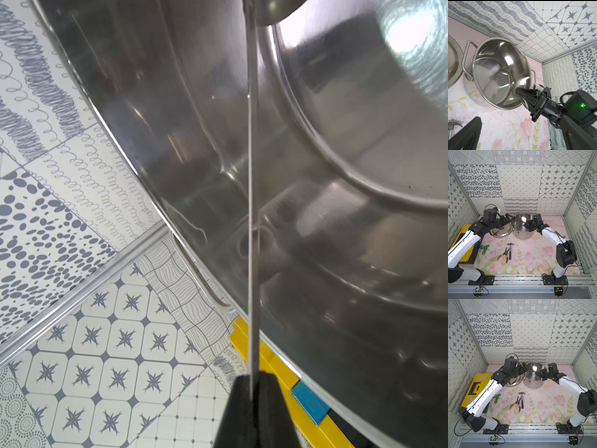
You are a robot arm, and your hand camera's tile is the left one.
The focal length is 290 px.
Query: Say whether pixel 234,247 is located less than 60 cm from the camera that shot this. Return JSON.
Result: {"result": true}
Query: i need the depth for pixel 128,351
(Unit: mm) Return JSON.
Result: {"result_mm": 712}
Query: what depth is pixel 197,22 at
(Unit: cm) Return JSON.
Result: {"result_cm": 21.3}
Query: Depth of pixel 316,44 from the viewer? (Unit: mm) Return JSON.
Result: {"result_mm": 227}
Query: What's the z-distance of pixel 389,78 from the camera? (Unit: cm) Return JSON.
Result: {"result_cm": 19.4}
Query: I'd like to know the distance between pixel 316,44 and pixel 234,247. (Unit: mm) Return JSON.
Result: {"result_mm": 170}
